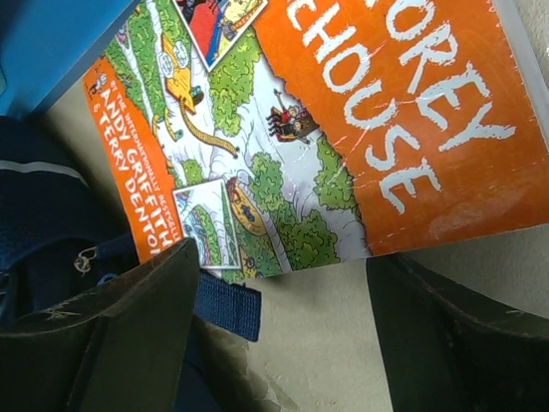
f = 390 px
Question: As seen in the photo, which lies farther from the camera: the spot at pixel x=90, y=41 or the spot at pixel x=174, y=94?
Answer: The spot at pixel x=90, y=41.

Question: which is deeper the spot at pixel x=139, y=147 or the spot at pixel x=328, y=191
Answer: The spot at pixel x=139, y=147.

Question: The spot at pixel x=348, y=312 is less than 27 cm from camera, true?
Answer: Yes.

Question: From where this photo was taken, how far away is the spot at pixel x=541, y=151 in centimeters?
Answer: 8.8 cm.

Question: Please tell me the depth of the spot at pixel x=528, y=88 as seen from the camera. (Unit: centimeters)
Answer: 8.9 cm.

